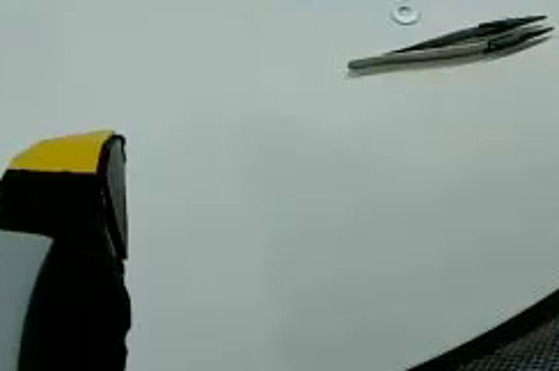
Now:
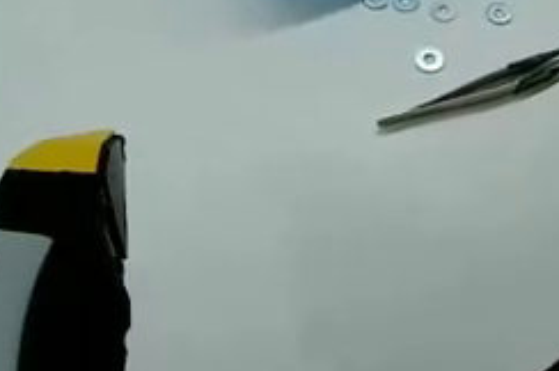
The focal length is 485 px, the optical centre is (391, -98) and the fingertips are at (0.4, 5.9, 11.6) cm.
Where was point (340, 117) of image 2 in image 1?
[315, 60]
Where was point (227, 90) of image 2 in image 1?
[208, 31]
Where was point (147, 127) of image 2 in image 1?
[130, 67]
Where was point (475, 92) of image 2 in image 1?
[446, 47]
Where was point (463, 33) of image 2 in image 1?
out of view
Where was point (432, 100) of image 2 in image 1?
[403, 49]
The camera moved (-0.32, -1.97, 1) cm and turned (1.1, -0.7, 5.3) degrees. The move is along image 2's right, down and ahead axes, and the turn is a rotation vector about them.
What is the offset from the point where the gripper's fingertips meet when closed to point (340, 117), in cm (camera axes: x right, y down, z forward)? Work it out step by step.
Same point in image 1: (315, 60)
Lens distortion: too large to triangulate
Depth ≈ 23.2 cm
Right of the camera ≈ -2.6 cm
Down from the camera ≈ 11.1 cm
Offset = (right, down, depth) − fingertips = (-2.6, 11.1, 23.2) − (0.4, 5.9, 11.6) = (-3.0, 5.2, 11.6) cm
If I closed now, would that point be between the fingertips? no
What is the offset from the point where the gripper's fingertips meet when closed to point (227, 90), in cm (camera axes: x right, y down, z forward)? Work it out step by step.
Same point in image 1: (208, 31)
Lens distortion: too large to triangulate
Depth ≈ 23.7 cm
Right of the camera ≈ -8.8 cm
Down from the camera ≈ 10.1 cm
Offset = (right, down, depth) − fingertips = (-8.8, 10.1, 23.7) − (0.4, 5.9, 11.6) = (-9.2, 4.2, 12.1) cm
If I closed now, would that point be between the fingertips? no
